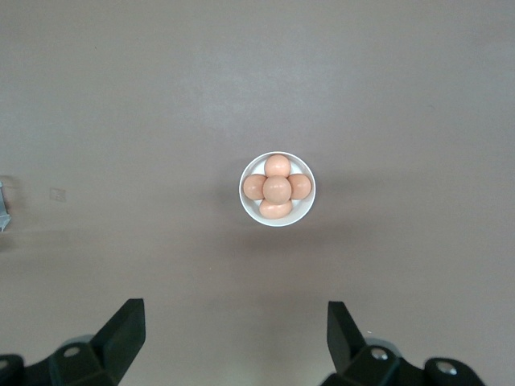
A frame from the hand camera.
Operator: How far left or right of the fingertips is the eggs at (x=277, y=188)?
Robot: That's 0.041 metres right.
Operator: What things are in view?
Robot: There is a white bowl, several brown eggs, two black gripper fingers and part of a greyish object at the left edge, all over a grey surface.
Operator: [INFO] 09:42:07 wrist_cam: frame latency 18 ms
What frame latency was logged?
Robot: The logged frame latency was 18 ms.
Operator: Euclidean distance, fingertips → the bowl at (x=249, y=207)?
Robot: That's about 0.345 metres.
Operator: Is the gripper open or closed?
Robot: The gripper is open.
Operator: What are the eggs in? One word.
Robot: Bowl
